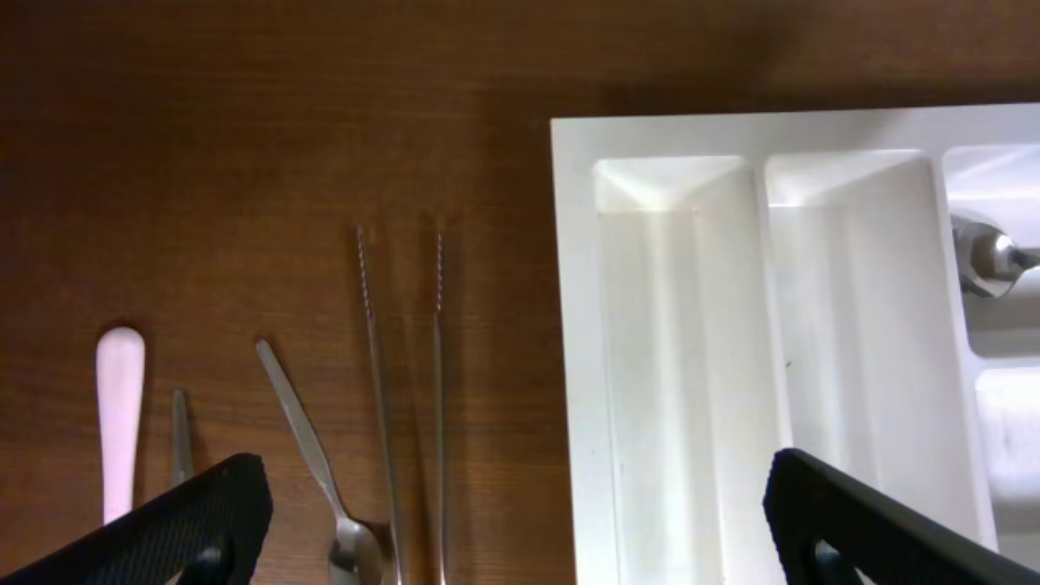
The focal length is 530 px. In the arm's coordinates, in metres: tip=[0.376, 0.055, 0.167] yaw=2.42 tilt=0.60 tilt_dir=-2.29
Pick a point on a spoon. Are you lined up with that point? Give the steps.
Spoon: at (995, 262)
Spot straight below the gripper: (518, 409)
Error right in the image ≈ 0.239 m
Error up in the image ≈ 0.077 m
Image right, in the arm's axes = (cos(yaw), sin(yaw)) = (cos(2.42), sin(2.42)) = (-0.751, 0.661)
Image up, in the arm's axes = (-sin(yaw), cos(yaw)) = (-0.661, -0.751)
Move = error right * image right + error up * image up = 0.239 * (-0.751, 0.661) + 0.077 * (-0.661, -0.751) = (-0.230, 0.100) m
New position = tip + move = (0.376, 0.055) + (-0.230, 0.100) = (0.146, 0.155) m
Distance to move = sqrt((-0.230)^2 + 0.100^2) = 0.251 m
Lined up (within 0.02 m)? 0.251 >= 0.02, so no
